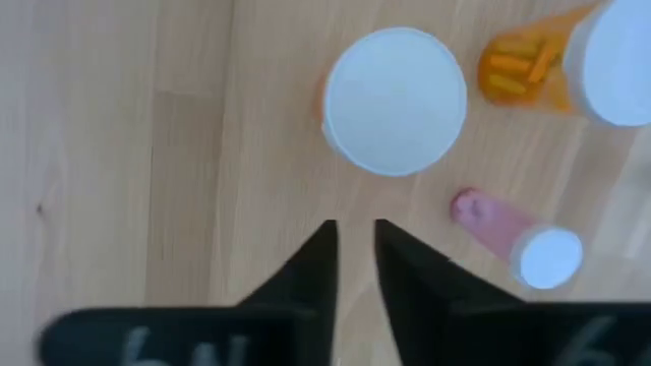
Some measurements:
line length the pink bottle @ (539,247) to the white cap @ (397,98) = 8.3 cm
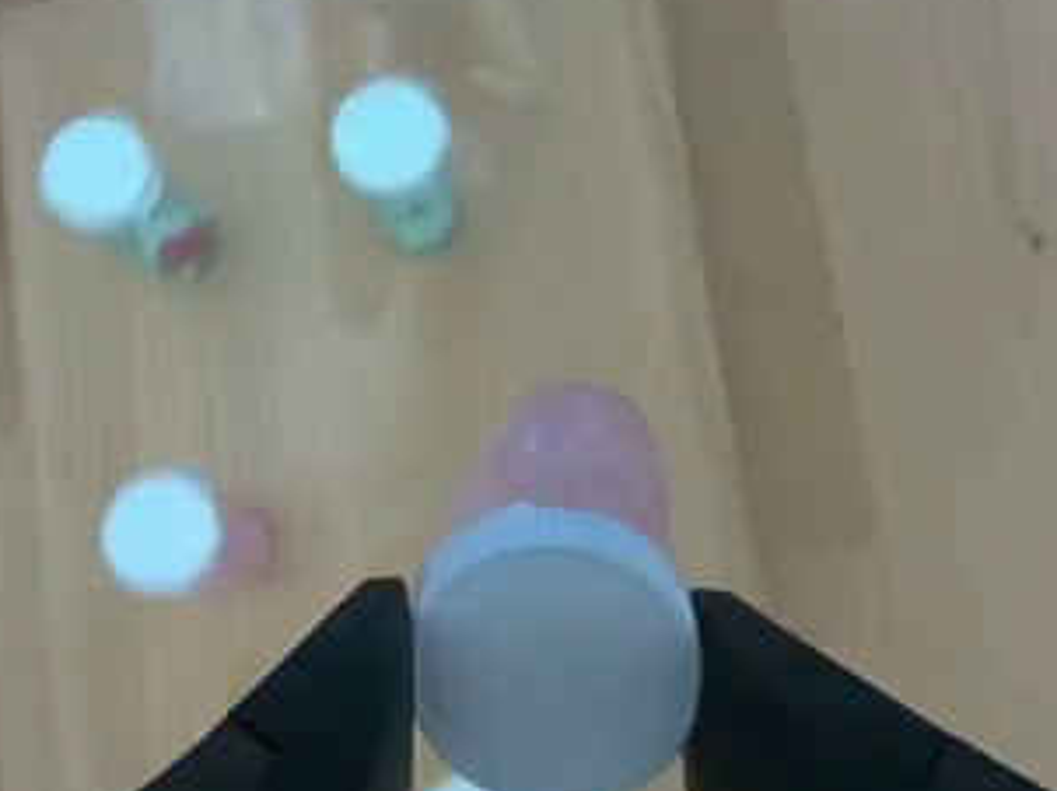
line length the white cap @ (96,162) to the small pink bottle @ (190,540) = 9.2 cm
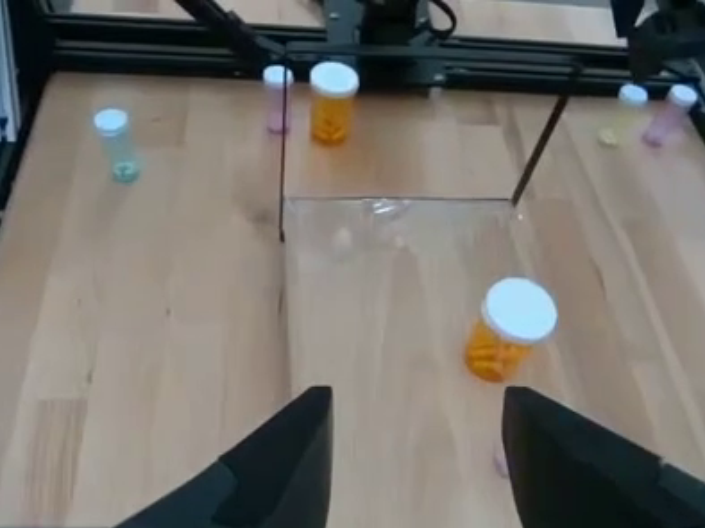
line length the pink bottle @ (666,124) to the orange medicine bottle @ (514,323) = 41.5 cm
